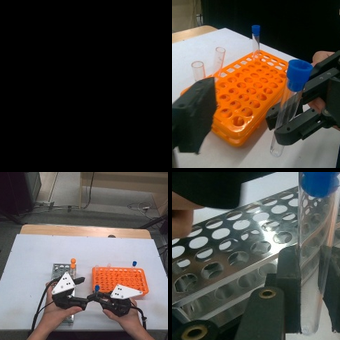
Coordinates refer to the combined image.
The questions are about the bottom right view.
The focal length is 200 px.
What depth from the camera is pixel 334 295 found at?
3.04 inches

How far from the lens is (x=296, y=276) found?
7.4cm

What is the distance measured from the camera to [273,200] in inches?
9.97

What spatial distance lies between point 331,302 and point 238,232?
0.148 meters

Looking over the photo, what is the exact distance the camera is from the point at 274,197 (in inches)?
10.06

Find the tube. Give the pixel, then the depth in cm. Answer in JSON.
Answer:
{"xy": [311, 270], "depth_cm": 7.3}

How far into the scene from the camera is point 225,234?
21.7cm

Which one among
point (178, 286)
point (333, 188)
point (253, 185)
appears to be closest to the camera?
point (333, 188)

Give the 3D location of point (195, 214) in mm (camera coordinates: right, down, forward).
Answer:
(-110, -79, 411)

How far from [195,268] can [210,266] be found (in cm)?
1.3

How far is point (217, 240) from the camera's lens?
0.693 ft

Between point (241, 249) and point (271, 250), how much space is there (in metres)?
0.028

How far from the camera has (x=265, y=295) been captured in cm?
7.5

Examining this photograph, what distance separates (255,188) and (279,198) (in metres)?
0.215

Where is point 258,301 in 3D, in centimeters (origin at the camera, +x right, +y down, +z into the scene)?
(0.1, 1.6, 6.9)

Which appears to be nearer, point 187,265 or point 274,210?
point 187,265

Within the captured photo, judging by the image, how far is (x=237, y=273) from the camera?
17.4 cm

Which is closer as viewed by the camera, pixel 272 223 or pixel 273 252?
pixel 273 252
